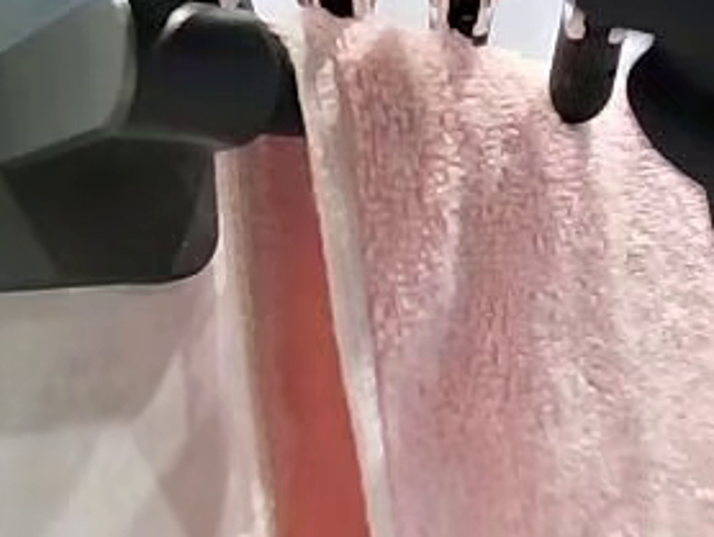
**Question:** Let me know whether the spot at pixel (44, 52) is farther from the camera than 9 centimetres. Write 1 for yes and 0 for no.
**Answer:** 1

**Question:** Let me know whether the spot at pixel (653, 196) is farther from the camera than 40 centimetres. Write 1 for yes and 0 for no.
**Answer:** 0

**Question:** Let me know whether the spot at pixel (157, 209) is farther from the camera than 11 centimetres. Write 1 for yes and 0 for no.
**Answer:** 1

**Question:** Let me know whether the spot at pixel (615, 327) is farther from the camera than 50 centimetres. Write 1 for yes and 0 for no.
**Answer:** 0

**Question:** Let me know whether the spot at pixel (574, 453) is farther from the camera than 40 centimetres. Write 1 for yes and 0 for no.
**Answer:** 0

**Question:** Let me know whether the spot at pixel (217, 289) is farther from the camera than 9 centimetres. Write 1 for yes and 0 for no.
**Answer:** 1

